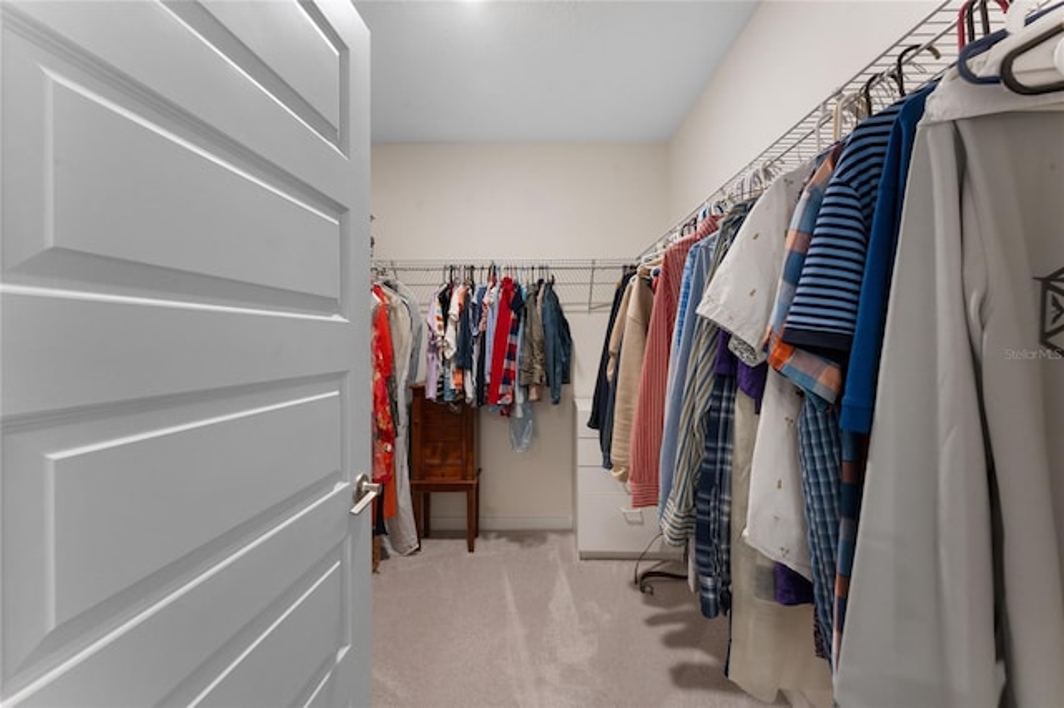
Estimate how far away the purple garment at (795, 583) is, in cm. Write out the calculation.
Edges: (785, 566), (785, 605)
Physical size ≈ 7.4 cm
Size in the image = 605 − 566 = 39 px
Focal length ≈ 470 px
Depth = focal length × physical size ÷ size in the image = 470 × 7.4 ÷ 39 = 89.2 cm
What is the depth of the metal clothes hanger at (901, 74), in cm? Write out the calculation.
Edges: (938, 49), (897, 92)
Physical size ≈ 9.9 cm
Size in the image = √((938 − 897)² + (92 − 49)²) = 59 px
Depth = focal length × physical size ÷ size in the image = 470 × 9.9 ÷ 59 = 78.9 cm
